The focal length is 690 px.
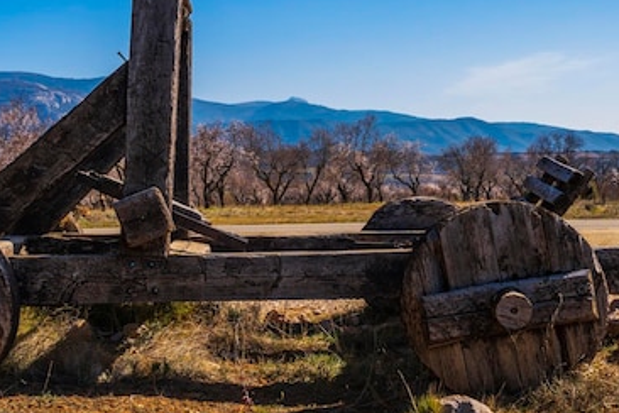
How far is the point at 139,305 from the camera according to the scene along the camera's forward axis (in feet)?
21.6

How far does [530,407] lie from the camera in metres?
4.49

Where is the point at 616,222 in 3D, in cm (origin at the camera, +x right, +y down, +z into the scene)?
(1013, 53, 2409)

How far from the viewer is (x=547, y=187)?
5.59m

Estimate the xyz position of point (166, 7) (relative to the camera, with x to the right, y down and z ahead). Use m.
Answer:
(-0.99, -1.38, 4.70)

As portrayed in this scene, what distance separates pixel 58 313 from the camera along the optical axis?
6.35 meters

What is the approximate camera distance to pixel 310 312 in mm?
7623

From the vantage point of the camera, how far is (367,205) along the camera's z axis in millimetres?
43375

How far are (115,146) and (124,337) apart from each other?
171cm

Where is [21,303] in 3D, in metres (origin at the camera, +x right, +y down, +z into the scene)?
(-2.02, 0.68, 4.68)

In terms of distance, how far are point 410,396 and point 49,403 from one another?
2.33 metres

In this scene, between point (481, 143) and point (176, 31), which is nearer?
point (176, 31)

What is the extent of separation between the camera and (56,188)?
6015 mm

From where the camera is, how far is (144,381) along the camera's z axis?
5002 mm

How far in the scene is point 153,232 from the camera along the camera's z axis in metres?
4.60

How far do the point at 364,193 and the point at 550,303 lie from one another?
230 ft

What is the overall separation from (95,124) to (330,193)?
61731mm

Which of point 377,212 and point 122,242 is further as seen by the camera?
point 377,212

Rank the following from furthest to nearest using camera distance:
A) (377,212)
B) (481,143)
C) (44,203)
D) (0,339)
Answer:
1. (481,143)
2. (377,212)
3. (44,203)
4. (0,339)

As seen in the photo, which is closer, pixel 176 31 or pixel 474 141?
pixel 176 31

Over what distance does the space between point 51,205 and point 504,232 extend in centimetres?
380

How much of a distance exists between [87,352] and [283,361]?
5.23 feet

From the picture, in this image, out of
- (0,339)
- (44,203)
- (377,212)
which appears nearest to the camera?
(0,339)
